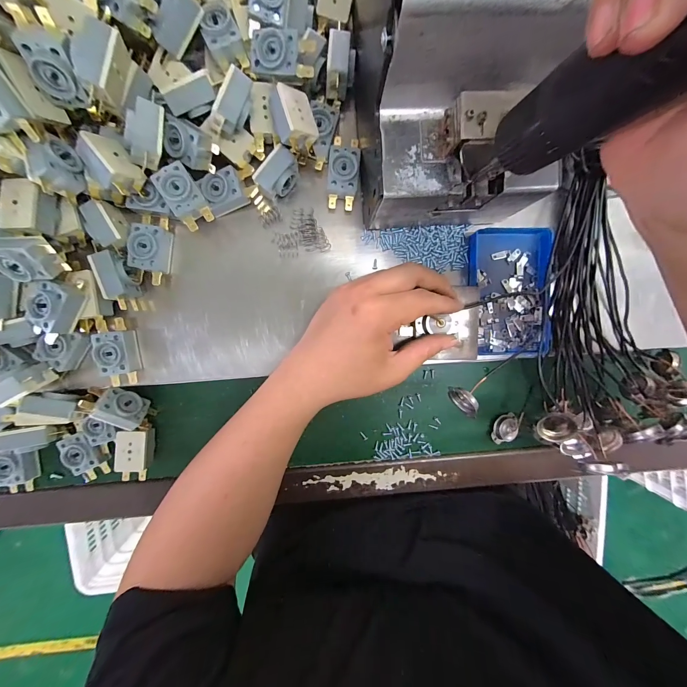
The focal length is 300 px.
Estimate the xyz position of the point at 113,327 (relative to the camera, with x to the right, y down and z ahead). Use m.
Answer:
(-0.201, -0.014, 0.262)

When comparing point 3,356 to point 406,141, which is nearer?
point 406,141

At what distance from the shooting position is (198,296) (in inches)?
10.71

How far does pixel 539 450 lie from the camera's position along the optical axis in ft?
1.035

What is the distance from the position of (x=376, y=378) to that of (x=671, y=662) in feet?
0.828

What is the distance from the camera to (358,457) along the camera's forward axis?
0.316 meters

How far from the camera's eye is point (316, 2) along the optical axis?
241mm

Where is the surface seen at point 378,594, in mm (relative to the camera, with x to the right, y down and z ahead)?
(30, 217, 259)

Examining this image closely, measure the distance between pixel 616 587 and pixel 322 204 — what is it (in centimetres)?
39.7

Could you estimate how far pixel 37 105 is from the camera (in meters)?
0.201

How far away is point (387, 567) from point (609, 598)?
0.169 metres

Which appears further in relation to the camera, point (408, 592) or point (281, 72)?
point (408, 592)

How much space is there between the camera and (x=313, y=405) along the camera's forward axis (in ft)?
0.757

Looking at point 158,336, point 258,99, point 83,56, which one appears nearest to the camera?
point 83,56

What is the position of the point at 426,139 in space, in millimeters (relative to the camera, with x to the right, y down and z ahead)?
(54, -131, 193)

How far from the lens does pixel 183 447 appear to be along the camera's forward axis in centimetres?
30.1

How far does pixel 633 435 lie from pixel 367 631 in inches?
9.99

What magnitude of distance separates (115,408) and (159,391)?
0.042m

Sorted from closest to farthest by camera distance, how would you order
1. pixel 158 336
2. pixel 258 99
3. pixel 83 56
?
pixel 83 56 < pixel 258 99 < pixel 158 336

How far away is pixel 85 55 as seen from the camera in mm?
189

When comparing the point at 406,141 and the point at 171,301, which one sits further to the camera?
the point at 171,301

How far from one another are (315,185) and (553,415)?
282 mm

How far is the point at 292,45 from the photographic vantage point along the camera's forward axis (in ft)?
0.715
